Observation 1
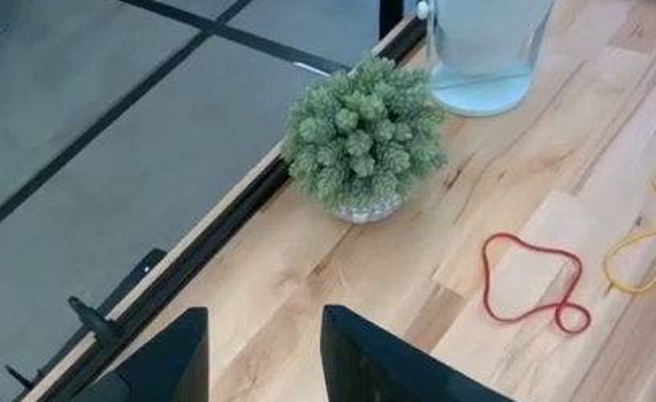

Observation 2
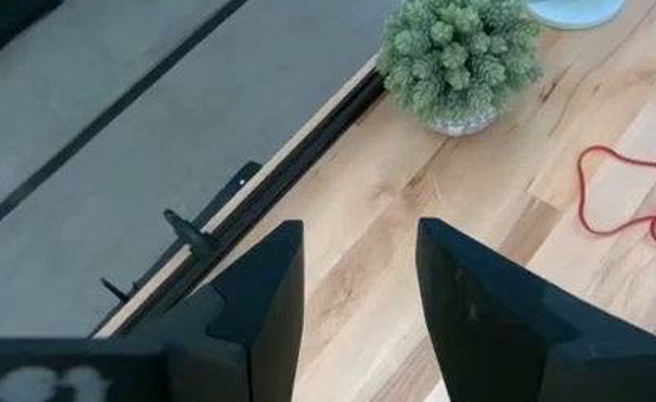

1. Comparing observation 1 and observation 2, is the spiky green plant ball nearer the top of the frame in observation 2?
yes
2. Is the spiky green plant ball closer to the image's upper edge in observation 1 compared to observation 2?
no
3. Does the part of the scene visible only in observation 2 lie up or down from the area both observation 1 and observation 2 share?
down
